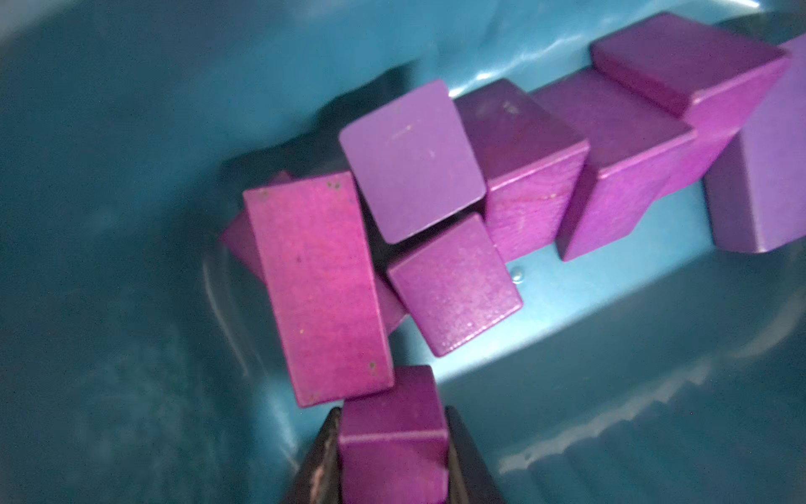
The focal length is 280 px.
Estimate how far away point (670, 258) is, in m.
0.11
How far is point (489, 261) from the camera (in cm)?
7.2
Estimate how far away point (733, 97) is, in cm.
7.2
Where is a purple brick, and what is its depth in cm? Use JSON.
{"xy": [392, 418], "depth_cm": 7.1}
